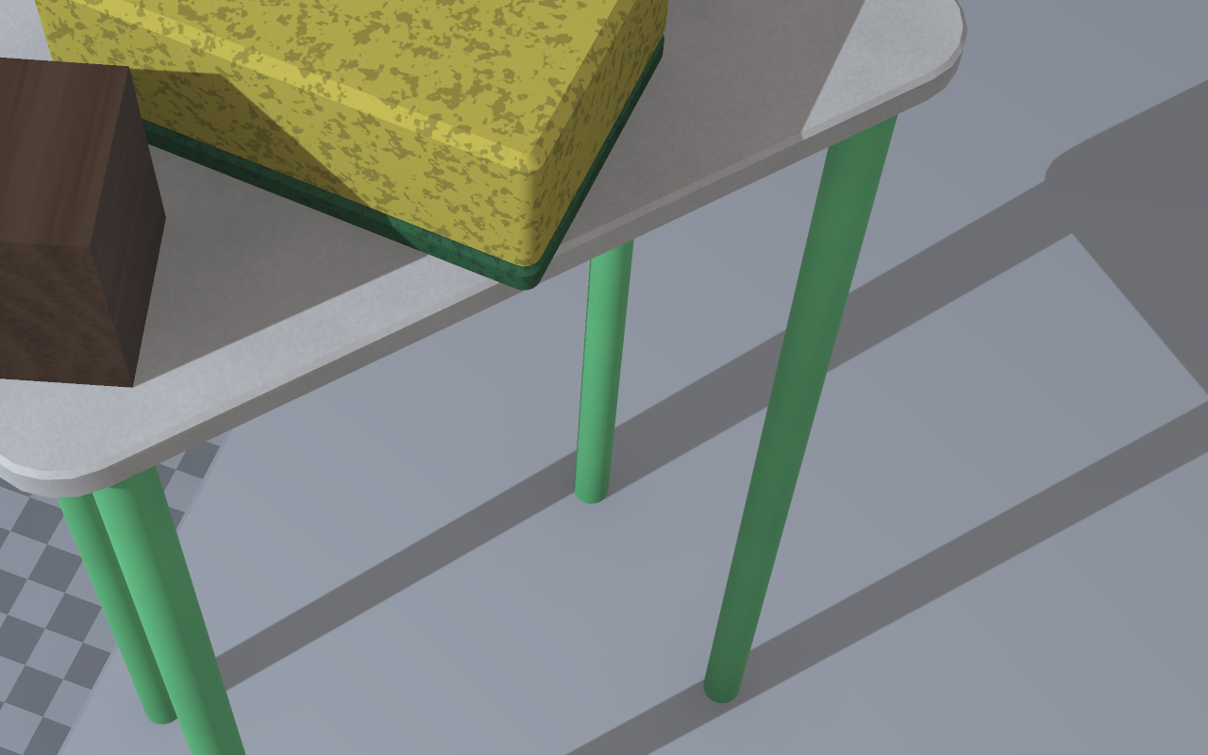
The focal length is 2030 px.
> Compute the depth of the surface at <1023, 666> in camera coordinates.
About 627 mm.
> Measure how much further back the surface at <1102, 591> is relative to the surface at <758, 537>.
Around 124 mm, I think.
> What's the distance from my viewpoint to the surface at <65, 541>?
The camera is 1441 mm from the surface at <65, 541>.
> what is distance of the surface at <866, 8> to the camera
362 mm or so.
